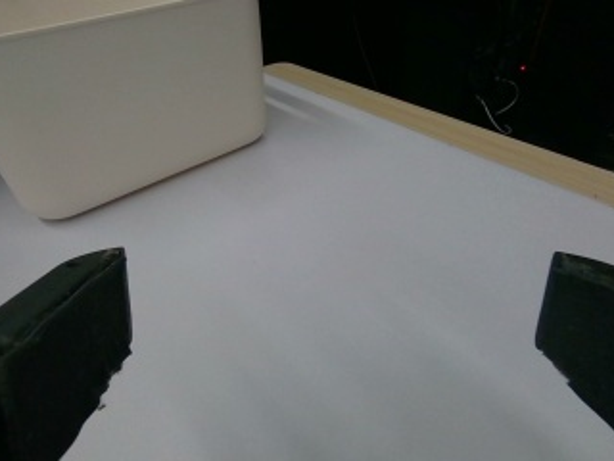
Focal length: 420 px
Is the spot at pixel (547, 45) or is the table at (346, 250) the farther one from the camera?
The spot at pixel (547, 45)
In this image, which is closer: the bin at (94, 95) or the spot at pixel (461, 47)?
The bin at (94, 95)
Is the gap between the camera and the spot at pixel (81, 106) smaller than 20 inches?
Yes
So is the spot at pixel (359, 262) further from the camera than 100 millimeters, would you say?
Yes
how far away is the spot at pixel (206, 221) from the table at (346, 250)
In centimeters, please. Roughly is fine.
12 centimeters
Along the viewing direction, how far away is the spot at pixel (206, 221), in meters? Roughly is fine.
0.34 meters
